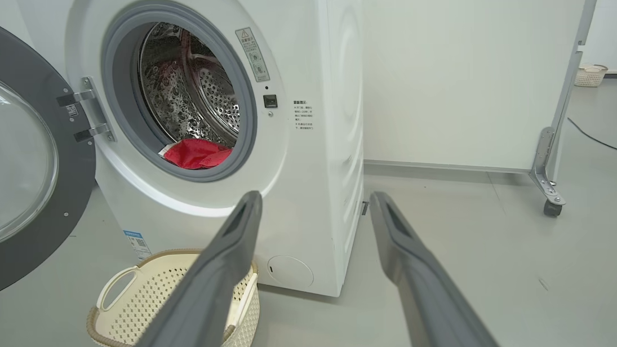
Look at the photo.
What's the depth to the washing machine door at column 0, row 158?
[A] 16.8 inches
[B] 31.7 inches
A
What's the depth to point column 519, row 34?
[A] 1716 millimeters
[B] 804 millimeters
B
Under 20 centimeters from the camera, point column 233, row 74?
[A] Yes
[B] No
B
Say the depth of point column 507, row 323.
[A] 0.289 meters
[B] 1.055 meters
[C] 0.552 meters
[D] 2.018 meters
C
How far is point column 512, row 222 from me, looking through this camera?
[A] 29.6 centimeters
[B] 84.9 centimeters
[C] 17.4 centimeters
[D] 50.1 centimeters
B
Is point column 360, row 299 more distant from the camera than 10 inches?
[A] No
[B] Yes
B
